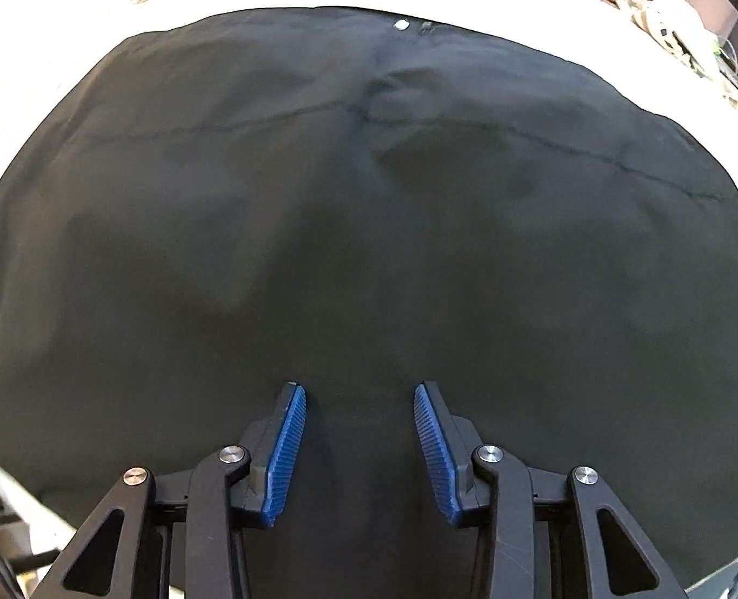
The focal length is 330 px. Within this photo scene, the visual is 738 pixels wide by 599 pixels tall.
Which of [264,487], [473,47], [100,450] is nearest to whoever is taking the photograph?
[264,487]

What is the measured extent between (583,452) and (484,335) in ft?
0.246

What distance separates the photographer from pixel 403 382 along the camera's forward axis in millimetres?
127

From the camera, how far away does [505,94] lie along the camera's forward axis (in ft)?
0.543

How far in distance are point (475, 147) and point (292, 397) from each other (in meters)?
0.147

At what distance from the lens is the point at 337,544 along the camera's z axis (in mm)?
105

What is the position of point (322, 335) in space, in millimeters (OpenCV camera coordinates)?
(-19, 15, 134)

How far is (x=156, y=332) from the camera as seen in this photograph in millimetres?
130

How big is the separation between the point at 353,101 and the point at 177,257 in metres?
0.121

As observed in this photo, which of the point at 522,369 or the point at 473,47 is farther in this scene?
the point at 473,47

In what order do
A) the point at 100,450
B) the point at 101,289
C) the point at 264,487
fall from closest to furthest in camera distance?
the point at 264,487 < the point at 100,450 < the point at 101,289

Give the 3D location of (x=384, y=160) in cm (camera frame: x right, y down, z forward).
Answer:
(0.8, -6.7, 15.1)

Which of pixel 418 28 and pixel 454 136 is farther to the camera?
pixel 418 28

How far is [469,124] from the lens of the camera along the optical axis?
0.504 ft

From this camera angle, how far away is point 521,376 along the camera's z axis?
12.9 cm

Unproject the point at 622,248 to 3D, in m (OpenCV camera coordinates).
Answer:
(0.141, -0.029, 0.145)

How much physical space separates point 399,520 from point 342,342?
0.076m

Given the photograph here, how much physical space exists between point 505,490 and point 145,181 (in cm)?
20.7

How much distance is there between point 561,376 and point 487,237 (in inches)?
2.83

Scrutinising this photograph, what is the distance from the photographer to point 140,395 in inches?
4.78

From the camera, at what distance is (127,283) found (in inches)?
5.31

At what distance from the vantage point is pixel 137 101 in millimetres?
168
